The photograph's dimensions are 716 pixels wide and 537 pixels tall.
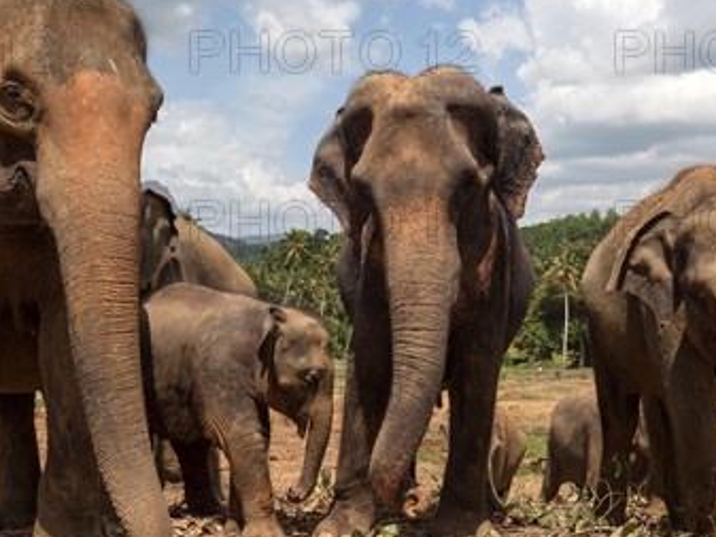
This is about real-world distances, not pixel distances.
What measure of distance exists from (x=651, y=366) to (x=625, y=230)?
1561 millimetres

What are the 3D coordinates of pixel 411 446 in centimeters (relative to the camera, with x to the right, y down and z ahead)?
(28, 94, 612)

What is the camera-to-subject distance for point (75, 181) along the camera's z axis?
5.24 meters

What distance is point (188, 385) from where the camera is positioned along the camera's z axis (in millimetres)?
8970

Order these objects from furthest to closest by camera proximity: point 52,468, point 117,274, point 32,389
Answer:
point 32,389
point 52,468
point 117,274

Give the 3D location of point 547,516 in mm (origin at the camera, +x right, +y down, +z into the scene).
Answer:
(1384, 1819, 8471)

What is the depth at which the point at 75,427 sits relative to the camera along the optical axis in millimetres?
6513

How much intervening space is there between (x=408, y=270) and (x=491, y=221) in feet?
4.00

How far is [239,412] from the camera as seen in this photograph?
28.1 feet

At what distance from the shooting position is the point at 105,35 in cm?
569

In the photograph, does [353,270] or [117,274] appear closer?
[117,274]

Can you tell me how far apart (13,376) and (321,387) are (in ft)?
8.72

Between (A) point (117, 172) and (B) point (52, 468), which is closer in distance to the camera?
(A) point (117, 172)

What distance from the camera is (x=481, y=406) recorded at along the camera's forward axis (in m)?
7.73

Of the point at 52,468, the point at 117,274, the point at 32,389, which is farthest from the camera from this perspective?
the point at 32,389

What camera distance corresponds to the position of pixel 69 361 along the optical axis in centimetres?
655

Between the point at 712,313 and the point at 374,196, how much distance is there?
83.4 inches

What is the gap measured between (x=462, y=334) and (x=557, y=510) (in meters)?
2.07

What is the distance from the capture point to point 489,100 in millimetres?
7198

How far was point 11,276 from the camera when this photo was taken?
6526 millimetres

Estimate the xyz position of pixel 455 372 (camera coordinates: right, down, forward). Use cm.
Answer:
(66, 70, 783)

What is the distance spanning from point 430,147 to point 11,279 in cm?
245
